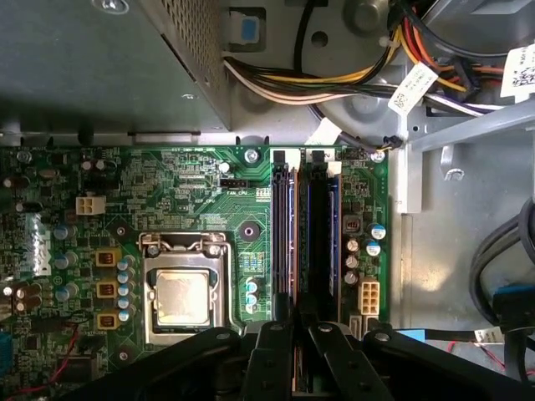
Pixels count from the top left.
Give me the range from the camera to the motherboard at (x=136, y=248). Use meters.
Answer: The motherboard at (x=136, y=248) sits about 0.193 meters away.
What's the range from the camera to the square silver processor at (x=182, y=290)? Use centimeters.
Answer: 18.9 centimeters from the camera.
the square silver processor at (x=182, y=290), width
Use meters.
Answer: Around 0.031 meters, I'd say.
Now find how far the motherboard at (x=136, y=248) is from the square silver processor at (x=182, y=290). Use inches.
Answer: About 1.4 inches.
